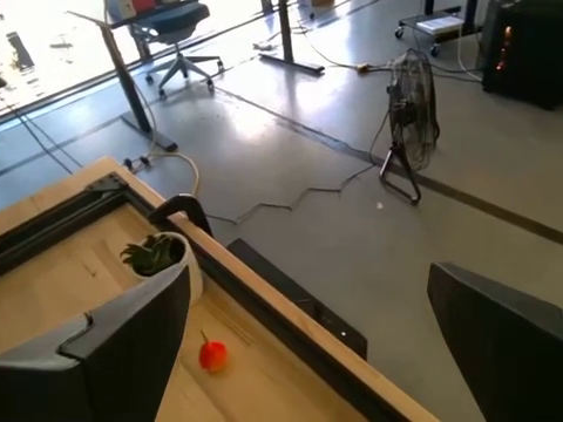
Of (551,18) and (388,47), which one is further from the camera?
(388,47)

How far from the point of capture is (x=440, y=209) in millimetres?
1762

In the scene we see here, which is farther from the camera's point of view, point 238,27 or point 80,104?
point 238,27

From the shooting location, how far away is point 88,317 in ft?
0.233

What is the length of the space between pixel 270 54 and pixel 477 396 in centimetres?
364.7

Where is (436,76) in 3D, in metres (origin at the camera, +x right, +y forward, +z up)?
(1.131, 2.755, 0.978)

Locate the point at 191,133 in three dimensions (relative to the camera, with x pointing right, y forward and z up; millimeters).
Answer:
(-616, 2608, 537)

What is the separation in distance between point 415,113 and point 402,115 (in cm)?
10.1

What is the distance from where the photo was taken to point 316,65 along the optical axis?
3.179 meters

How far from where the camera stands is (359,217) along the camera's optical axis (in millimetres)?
1793

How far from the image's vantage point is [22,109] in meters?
3.287

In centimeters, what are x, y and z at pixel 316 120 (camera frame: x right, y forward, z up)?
(22.9, 252.2, 60.3)

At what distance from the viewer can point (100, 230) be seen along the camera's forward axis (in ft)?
2.028

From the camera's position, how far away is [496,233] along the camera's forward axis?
1.607 metres

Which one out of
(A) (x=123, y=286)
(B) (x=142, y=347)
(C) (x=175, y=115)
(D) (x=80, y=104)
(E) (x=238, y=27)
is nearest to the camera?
(B) (x=142, y=347)

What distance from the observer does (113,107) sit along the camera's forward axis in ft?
10.137

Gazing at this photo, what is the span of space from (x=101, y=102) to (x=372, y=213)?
256.7 centimetres

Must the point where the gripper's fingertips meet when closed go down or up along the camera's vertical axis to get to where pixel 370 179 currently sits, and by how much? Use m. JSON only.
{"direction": "up", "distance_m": 0.181}

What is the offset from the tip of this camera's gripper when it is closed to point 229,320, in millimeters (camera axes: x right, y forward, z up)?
(-73, 351, -114)

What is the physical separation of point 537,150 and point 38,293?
7.484 feet

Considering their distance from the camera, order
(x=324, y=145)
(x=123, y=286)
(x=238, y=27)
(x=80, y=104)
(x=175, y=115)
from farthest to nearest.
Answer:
(x=238, y=27) → (x=80, y=104) → (x=175, y=115) → (x=324, y=145) → (x=123, y=286)

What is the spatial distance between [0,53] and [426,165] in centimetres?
340.9

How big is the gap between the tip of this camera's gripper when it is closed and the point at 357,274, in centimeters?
149.0

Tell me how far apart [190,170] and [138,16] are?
2.807 feet

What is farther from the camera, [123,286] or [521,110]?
[521,110]

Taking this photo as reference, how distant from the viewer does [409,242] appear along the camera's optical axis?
5.389 ft

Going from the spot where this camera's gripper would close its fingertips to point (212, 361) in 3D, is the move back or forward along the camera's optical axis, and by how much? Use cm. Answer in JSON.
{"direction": "forward", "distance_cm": 29.5}
